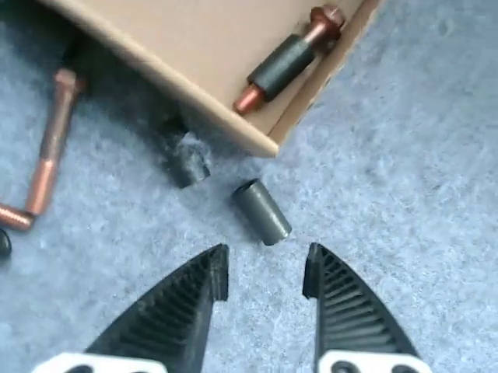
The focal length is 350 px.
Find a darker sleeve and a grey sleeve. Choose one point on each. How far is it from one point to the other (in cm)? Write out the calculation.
Darker sleeve: pixel (185, 164), depth ≈ 17.5 cm
Grey sleeve: pixel (261, 211), depth ≈ 18.5 cm
Gap across the image ≈ 4.5 cm
Depth gap = 18.5 - 17.5 = 1.0 cm
Total distance = √(gap across the image² + depth gap²) = √(4.5² + 1.0²) = 4.6 cm
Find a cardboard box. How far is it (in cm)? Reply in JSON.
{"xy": [163, 73], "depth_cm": 13.6}
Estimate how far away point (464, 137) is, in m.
0.220
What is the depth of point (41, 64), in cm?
17.5
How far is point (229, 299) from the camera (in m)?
0.200
